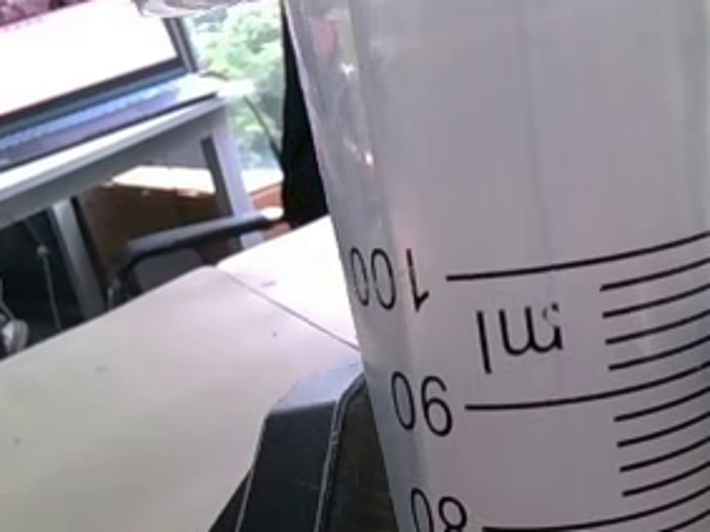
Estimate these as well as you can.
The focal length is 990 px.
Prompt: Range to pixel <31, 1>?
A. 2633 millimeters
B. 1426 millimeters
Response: B.

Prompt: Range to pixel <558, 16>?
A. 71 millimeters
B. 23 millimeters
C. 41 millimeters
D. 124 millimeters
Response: A.

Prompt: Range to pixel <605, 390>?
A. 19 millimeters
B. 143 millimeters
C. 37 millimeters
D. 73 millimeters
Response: D.

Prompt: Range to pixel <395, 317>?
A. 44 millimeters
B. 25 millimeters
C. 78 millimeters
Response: C.

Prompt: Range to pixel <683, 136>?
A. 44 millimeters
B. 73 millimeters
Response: B.

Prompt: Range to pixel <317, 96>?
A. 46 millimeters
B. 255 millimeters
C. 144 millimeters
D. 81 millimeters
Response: D.

